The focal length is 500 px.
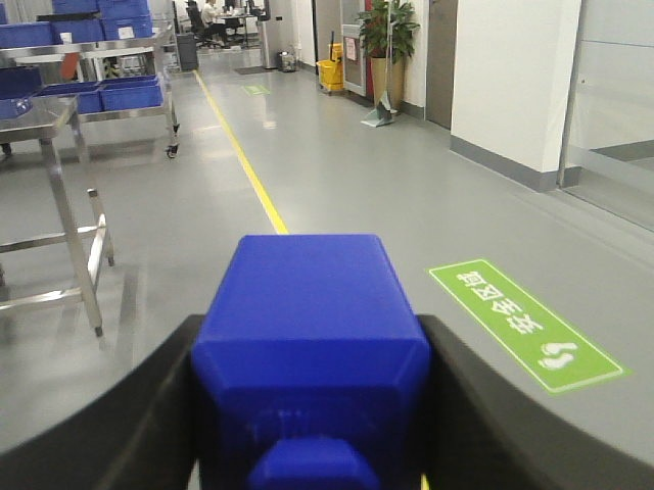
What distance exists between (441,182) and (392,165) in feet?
1.43

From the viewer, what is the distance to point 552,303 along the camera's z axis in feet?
6.04

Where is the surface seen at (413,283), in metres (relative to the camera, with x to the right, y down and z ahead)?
(0.383, 0.242, 2.019)

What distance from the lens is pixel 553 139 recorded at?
8.948 ft

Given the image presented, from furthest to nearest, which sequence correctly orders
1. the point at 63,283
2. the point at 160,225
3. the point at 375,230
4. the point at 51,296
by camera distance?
the point at 160,225 → the point at 375,230 → the point at 63,283 → the point at 51,296

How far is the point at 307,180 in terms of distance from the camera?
126.36 inches

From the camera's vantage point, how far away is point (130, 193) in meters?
3.16

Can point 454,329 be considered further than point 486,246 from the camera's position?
No

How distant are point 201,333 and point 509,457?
0.06m

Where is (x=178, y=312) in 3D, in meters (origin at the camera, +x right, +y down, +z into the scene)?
(-0.529, 0.344, 1.925)

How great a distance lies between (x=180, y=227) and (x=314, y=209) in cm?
71.7

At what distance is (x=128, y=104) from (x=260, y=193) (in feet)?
4.76

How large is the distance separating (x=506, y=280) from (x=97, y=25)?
10.569 feet

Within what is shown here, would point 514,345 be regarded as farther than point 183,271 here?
No

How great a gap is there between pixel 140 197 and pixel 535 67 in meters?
2.35

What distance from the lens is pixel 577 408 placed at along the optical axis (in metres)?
1.39

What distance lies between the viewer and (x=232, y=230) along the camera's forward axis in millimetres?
2582

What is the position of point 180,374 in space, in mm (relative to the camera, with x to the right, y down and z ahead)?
(-25, 27, 91)

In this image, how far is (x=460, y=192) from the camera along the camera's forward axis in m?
2.88

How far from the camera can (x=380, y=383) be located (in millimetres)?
89

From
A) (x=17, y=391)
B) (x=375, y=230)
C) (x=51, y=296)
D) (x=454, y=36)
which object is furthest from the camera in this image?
(x=454, y=36)

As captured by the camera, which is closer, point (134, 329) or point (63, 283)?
point (134, 329)

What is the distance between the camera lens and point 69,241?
65.30 inches
